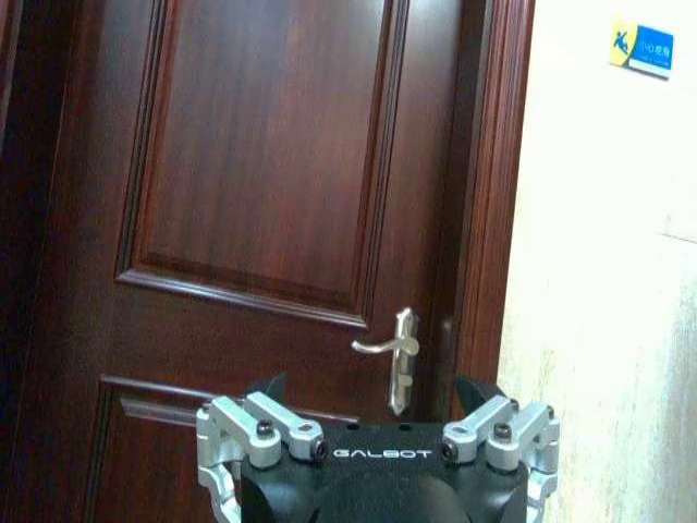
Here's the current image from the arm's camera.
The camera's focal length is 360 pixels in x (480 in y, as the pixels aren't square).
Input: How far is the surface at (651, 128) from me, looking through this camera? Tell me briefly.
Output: Roughly 61.7 cm from the viewpoint.
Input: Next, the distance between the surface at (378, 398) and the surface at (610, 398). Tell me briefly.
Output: About 38.9 cm apart.
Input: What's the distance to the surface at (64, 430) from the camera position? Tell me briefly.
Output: Estimated at 57.6 cm.
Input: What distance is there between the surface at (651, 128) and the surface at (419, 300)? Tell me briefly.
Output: Approximately 46.2 cm.
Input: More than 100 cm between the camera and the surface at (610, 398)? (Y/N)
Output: N.
